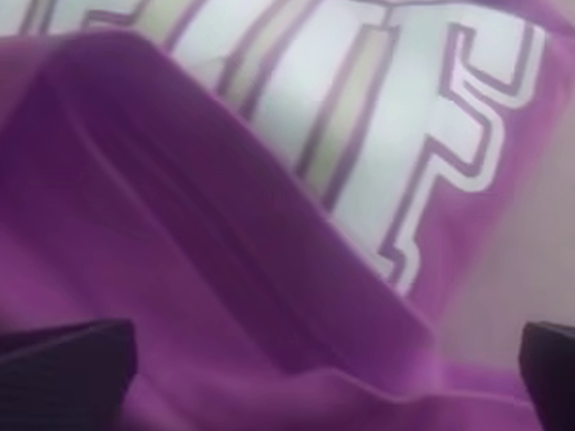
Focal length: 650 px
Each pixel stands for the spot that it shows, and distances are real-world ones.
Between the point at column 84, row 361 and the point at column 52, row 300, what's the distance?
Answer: 0.037 m
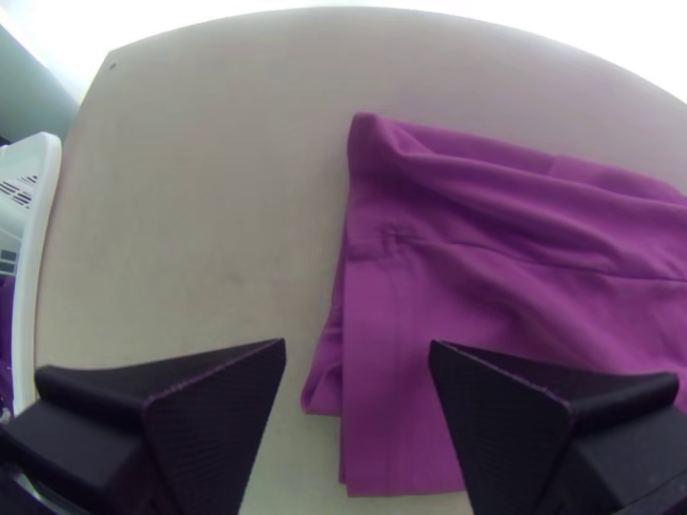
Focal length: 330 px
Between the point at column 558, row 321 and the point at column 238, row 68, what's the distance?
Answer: 0.227 m
